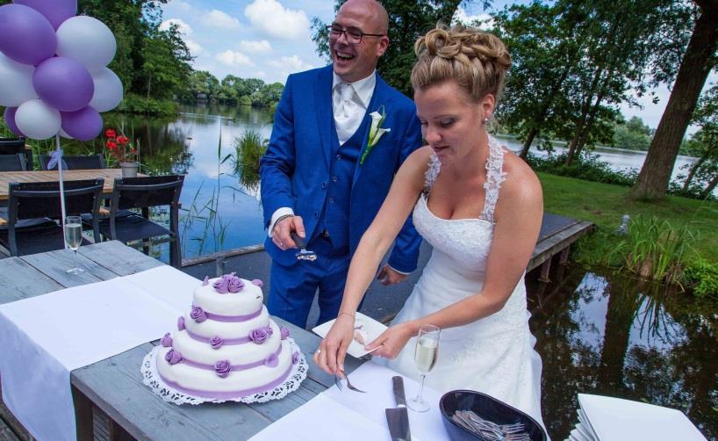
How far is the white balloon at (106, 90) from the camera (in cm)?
277.0
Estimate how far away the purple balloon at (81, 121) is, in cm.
264.5
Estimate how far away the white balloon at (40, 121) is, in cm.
240.4
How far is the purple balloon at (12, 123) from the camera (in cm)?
263.3
